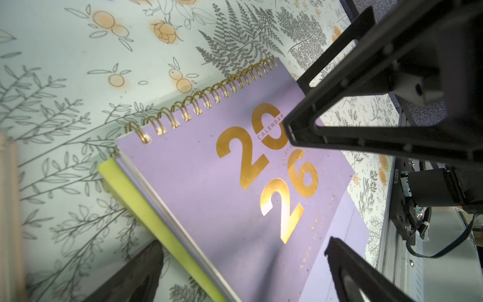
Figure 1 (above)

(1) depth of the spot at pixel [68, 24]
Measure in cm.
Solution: 10.2
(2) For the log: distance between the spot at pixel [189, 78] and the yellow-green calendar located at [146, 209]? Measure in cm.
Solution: 9.9
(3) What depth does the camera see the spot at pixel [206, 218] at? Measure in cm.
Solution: 9.2
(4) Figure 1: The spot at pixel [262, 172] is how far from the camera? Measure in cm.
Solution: 12.0
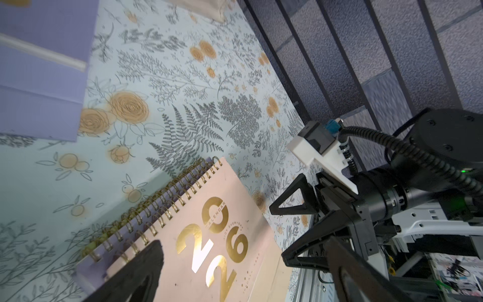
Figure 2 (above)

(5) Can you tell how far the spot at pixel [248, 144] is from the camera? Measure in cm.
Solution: 34.7
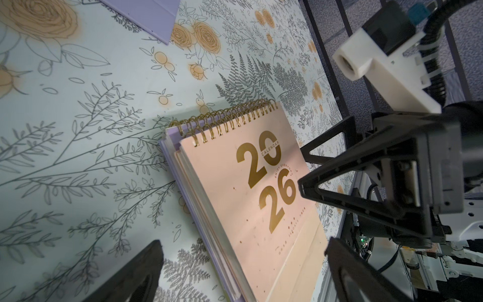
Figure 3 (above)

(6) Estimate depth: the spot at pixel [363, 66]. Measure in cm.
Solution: 13.6
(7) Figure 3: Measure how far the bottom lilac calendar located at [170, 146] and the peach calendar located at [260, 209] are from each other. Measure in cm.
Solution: 9.2
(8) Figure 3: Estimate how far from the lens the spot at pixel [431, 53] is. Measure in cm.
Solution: 13.3
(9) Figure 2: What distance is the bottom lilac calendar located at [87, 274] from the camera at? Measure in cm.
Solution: 11.9
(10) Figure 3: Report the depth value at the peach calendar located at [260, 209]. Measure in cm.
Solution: 15.3
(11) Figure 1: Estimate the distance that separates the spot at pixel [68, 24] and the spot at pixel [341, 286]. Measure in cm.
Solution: 20.3
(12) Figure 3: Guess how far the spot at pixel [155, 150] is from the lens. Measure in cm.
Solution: 14.2
